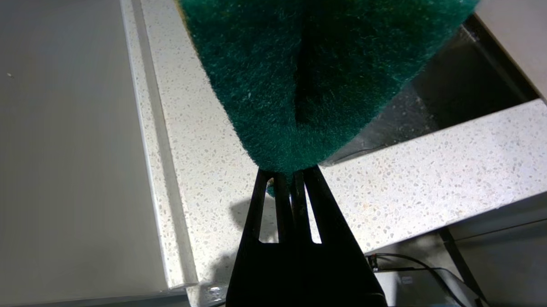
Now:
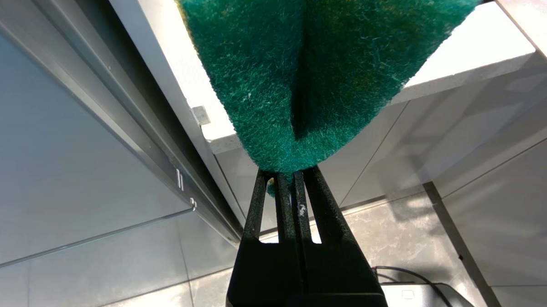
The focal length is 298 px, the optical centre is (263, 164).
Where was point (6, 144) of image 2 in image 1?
out of view
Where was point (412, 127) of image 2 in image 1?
hidden
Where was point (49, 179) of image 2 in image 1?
out of view
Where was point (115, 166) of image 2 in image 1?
out of view
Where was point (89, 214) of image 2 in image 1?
out of view
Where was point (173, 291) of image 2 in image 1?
out of view
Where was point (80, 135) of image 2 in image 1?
out of view
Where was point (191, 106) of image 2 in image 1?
[168, 288]
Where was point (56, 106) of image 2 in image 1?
out of view
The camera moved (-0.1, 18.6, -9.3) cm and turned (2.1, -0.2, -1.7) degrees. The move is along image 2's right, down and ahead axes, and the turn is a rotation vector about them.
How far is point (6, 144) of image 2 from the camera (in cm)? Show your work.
Same point in image 1: out of view, so can't triangulate
Depth by eye ≈ 20.9 cm
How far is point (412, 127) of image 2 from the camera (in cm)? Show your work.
Same point in image 1: hidden, so can't triangulate
Depth by eye ≈ 60.1 cm
